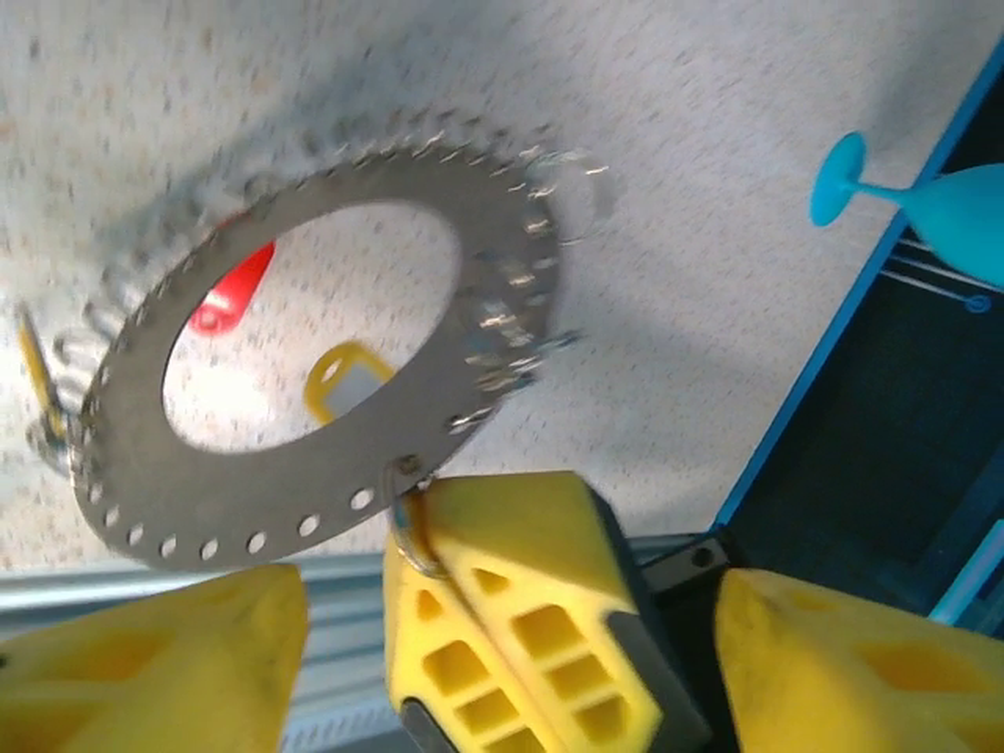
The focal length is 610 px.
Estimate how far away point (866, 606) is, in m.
0.076
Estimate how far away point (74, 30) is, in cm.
17.6
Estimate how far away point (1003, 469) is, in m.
0.562
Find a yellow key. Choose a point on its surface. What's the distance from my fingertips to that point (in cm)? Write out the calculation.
Where the fingertips would meet: pixel (510, 600), depth ≈ 9.3 cm
Yellow key: pixel (349, 380), depth ≈ 29.0 cm
Forward = object depth - fingertip depth = 29.0 - 9.3 = 19.7 cm
Right of the fingertips ≈ -7.4 cm
Down from the fingertips ≈ -3.2 cm
Straight-line distance = √(forward² + right² + down²) = √(19.7² + (-7.4)² + (-3.2)²) = 21.3 cm
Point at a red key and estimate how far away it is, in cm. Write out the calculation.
Location: (232, 294)
Edges: (203, 335), (273, 242)
Apparent span = √((273 - 203)² + (335 - 242)²) = 116 px
True span ≈ 4.5 cm
Depth = focal length · true span / apparent span = 610 · 4.5 / 116 = 23.7 cm
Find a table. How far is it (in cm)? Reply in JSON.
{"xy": [691, 189], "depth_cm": 38.2}
